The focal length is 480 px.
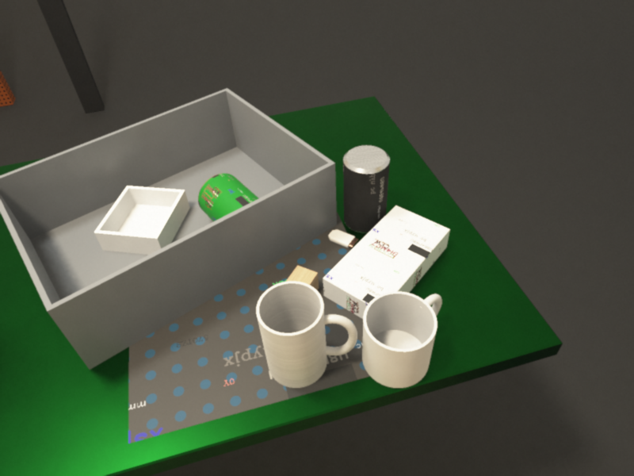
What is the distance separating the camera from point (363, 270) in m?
0.646

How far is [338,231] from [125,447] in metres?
0.403

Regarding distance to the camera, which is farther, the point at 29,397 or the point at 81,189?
the point at 81,189

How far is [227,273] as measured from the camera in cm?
66.6

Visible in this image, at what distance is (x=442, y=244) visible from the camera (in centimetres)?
69.7

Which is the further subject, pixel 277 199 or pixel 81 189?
pixel 81 189

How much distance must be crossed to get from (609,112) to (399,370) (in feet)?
7.519

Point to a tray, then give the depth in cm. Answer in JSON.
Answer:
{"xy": [143, 219], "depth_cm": 79.1}

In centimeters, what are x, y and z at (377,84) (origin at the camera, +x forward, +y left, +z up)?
(258.6, -32.4, 81.9)

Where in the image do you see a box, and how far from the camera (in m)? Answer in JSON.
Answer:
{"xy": [386, 260], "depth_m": 0.657}

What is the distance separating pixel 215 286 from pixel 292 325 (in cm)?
13.4

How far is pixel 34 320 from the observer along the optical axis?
66.2 cm

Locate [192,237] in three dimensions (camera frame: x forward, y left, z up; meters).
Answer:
(0.592, 0.152, 0.000)

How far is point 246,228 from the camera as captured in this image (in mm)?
643

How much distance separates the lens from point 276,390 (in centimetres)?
57.0

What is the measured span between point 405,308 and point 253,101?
7.030ft

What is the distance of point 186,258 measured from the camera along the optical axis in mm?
604

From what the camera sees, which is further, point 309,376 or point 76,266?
point 76,266

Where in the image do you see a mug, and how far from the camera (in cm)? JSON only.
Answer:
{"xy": [304, 347], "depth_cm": 51.6}

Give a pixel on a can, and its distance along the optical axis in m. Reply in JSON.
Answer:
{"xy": [365, 187], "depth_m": 0.684}

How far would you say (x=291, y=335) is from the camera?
49.6 centimetres
